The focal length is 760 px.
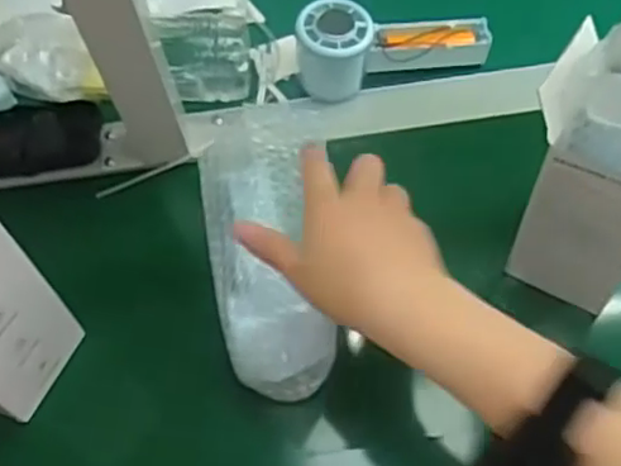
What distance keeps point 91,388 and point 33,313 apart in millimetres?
83

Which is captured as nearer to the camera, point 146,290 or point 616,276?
point 616,276

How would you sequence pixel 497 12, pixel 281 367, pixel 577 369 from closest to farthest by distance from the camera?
pixel 577 369, pixel 281 367, pixel 497 12

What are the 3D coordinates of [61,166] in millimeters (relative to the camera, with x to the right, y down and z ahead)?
(-192, -51, 600)

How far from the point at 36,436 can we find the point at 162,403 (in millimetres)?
84

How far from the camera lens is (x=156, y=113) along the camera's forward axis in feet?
1.745

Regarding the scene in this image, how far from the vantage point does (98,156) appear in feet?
1.978

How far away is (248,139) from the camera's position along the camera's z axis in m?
0.522

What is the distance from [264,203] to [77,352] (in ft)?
0.543

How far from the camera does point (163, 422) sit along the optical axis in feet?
1.700

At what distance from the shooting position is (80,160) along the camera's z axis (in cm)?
60.1

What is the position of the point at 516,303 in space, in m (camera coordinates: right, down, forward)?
(0.150, 0.051, 0.547)

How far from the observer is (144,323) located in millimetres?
531

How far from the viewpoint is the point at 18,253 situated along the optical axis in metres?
0.428

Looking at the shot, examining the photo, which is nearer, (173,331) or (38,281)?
(38,281)

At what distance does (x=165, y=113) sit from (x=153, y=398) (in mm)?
195

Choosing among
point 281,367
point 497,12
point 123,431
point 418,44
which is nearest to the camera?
point 281,367

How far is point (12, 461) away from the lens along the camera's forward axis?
0.510 meters

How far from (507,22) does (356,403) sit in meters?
0.402

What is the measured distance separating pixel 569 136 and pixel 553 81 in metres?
0.034

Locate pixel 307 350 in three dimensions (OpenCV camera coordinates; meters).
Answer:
(-0.001, 0.069, 0.451)

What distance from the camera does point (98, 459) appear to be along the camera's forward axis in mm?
513

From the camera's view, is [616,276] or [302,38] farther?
[302,38]
